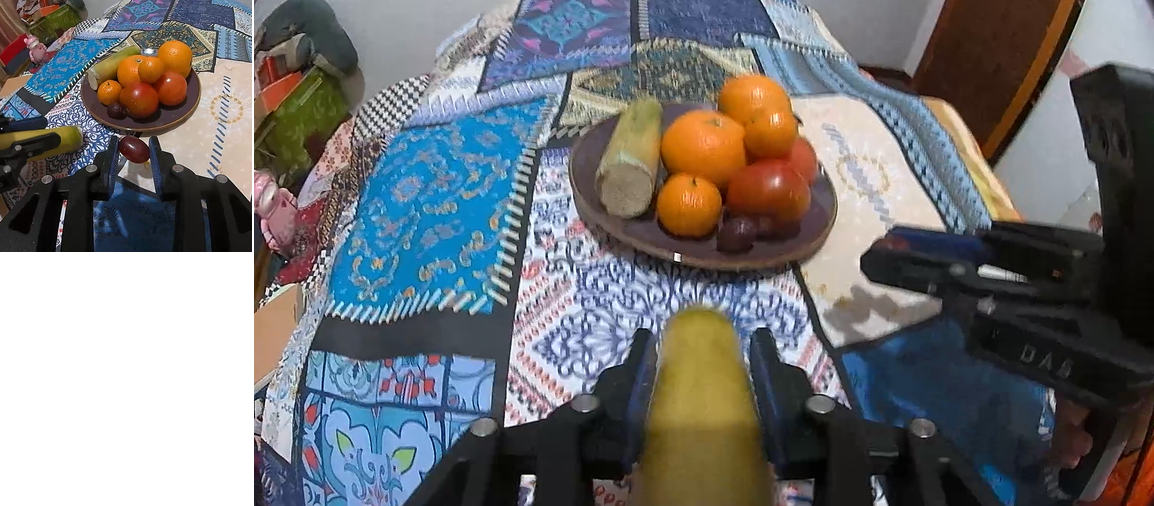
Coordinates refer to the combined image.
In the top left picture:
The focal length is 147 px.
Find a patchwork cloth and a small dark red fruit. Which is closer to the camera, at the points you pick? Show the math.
Patchwork cloth: pixel (243, 80), depth ≈ 19.6 cm
Small dark red fruit: pixel (134, 149), depth ≈ 10.8 cm
Comparison: 10.8 < 19.6
Closer: small dark red fruit
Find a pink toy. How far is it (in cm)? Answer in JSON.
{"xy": [35, 46], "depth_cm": 76.1}
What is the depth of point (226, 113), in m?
0.180
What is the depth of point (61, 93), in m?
0.269
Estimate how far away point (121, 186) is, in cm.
14.2
